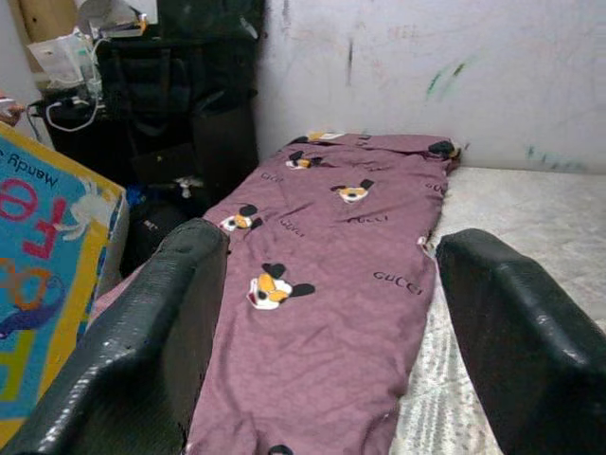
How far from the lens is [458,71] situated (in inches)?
46.88

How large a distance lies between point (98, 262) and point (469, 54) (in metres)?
1.217

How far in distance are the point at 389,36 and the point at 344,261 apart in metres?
0.810

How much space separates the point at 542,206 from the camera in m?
0.994

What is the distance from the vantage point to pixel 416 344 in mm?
610

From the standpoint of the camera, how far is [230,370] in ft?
1.908

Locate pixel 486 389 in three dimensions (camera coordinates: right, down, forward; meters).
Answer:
(0.038, 0.034, 0.080)

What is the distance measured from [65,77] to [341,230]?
118.4cm

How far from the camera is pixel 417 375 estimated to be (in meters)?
0.568

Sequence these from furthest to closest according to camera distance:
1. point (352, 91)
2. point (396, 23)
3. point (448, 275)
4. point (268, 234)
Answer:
point (352, 91) > point (396, 23) > point (268, 234) > point (448, 275)

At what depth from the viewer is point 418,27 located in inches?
46.42

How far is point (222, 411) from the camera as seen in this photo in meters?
0.519

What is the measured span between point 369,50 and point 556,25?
0.515 m

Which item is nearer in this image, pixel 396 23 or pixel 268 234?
pixel 268 234

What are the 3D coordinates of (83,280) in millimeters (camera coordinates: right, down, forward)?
(-156, 39, 276)

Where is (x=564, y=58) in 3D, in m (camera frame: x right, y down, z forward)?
(0.730, -0.462, 1.074)

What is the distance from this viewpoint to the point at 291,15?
130.4 cm

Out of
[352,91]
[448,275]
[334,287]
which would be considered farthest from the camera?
[352,91]

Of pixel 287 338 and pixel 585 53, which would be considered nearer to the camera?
pixel 287 338

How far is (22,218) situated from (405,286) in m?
0.608

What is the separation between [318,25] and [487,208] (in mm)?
803

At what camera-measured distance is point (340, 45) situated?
1288mm

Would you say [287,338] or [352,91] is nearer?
[287,338]
